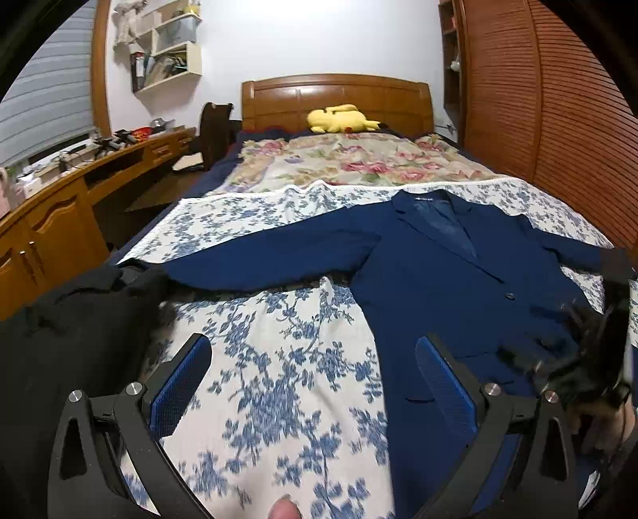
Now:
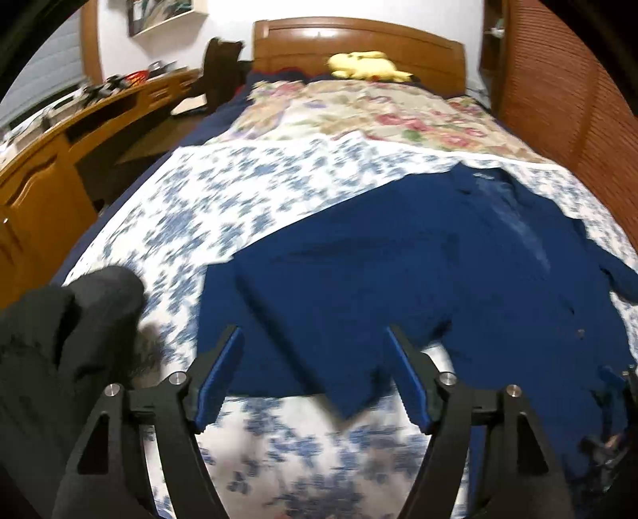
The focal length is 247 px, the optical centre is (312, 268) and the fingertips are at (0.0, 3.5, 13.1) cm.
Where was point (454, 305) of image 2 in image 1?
[378, 291]
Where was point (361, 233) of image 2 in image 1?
[308, 243]
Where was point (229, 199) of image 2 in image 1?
[223, 233]
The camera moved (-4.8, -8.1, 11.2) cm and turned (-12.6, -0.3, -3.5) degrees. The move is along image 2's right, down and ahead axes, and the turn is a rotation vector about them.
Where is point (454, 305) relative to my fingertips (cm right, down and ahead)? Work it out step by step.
Same point in image 1: (378, 291)
Lens distortion: too large to triangulate
Estimated depth ≈ 19.0 cm
Right of the camera ≈ 12.6 cm
Down from the camera ≈ 3.2 cm
From the fingertips = (right, down, depth) - fingertips = (12.6, 3.2, 19.0) - (0.0, 3.5, 13.1) = (12.6, -0.3, 5.9) cm
Between the fingers? no
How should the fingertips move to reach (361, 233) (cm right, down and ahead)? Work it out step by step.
Same point in image 1: (308, 243)
Lens distortion: small
Corrected for the turn = (308, 243) rotated by (12.6, 0.3, 3.5) degrees = (312, 186)
Parallax in x = 312 - 361 = -49 px
Pixels from centre = 312 - 312 = 0 px
Depth = (focal length × move right - pixels from centre × move ahead) / parallax = (247 × (-4.8) - 0 × 11.2) / (-49) = (-1185.6 - 0) / (-49) = -1185.6 / (-49) = 24.2 cm
Right of the camera ≈ 5.0 cm
Down from the camera ≈ -3.6 cm
From the fingertips = (right, down, depth) - fingertips = (5.0, -3.6, 24.2) - (0.0, 3.5, 13.1) = (5.0, -7.1, 11.1) cm
Between the fingers? no
